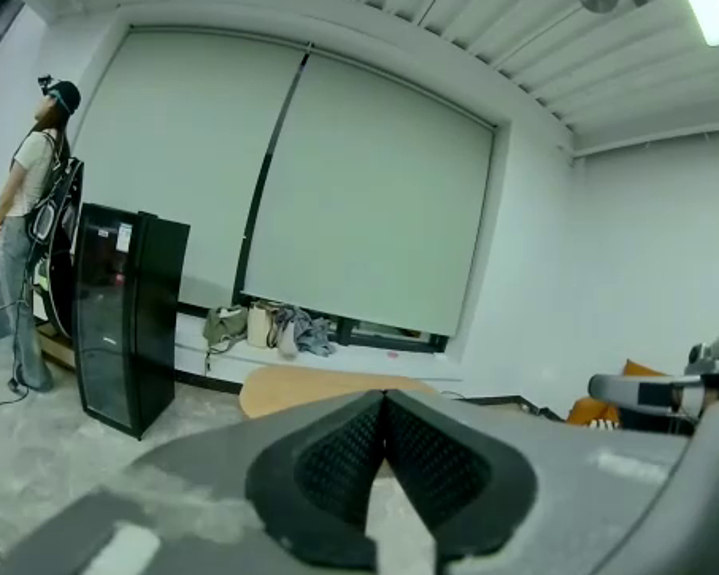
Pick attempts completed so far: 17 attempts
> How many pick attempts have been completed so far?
17 attempts have been completed so far.
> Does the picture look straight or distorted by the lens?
It looks distorted, with straight edges such as the window frame bending in a wide-angle way.
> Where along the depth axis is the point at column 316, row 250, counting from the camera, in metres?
around 1.59 m
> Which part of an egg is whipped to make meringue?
The egg white
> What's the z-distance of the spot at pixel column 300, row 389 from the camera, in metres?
around 1.00 m
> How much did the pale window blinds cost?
The photo can't tell us what the blinds cost.
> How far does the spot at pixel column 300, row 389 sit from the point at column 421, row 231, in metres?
around 1.29 m
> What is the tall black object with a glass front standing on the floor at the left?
A glass-door fridge or display cabinet
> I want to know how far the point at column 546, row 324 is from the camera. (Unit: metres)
around 1.83 m
